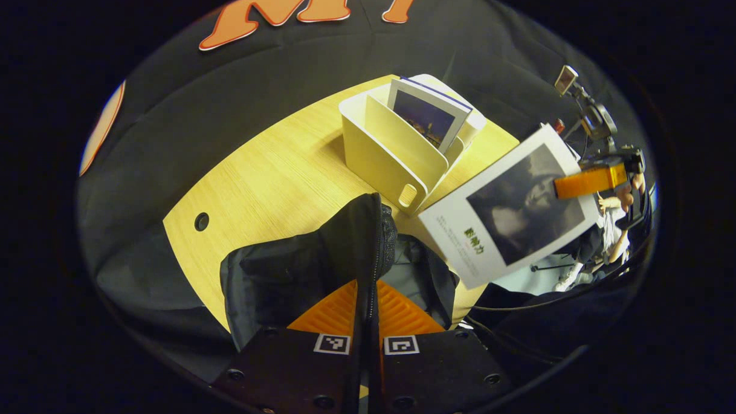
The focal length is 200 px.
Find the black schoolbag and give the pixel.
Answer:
[293,272]

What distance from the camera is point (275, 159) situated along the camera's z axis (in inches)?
19.17

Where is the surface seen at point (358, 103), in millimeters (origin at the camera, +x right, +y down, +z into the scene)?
(-19, -246, 352)

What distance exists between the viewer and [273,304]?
0.28 m

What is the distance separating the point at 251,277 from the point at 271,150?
404 mm

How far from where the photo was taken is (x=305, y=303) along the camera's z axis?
28.7 cm

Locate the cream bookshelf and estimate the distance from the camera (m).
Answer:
(384,150), 0.321 m

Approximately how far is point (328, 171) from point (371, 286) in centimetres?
41.1

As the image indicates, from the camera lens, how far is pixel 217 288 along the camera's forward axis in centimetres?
31.8

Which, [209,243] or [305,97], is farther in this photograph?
[305,97]

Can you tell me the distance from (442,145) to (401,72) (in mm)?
667

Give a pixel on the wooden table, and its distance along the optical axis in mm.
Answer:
(269, 181), 455 mm

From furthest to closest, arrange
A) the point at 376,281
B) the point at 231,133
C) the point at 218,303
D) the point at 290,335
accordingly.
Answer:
the point at 231,133
the point at 218,303
the point at 376,281
the point at 290,335

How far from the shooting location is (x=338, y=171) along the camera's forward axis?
1.585 feet

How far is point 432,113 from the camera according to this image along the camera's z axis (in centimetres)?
32.1

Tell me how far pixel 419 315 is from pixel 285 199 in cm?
42.7

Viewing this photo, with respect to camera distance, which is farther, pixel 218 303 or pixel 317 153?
pixel 317 153

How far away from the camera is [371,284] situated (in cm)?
11.7

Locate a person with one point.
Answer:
(611, 235)

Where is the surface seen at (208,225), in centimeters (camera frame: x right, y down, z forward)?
(-42.8, 5.3, 38.7)

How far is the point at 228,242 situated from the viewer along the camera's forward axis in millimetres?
375
